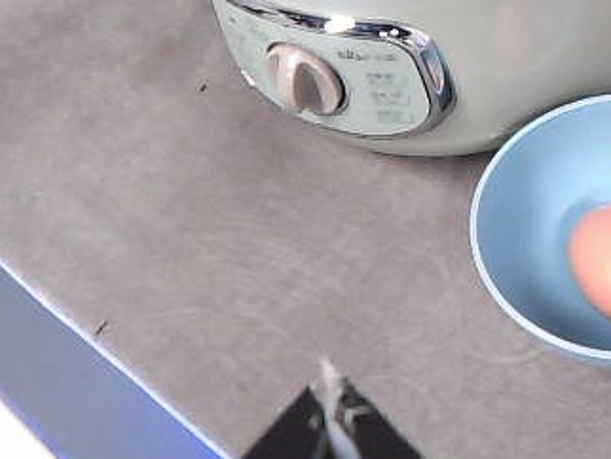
Tell me how far it is between point <323, 148> and point <279, 435>.
[A] 18.4 cm
[B] 36.3 cm
[C] 9.4 cm
[B] 36.3 cm
Tell me how far it is between point <50, 135> and point <520, 418>.
[A] 119.5 cm
[B] 62.9 cm
[C] 33.1 cm
[C] 33.1 cm
Tell me how far it is between point <433, 330> and point <338, 315>.
[A] 4.7 cm
[B] 8.5 cm
[A] 4.7 cm
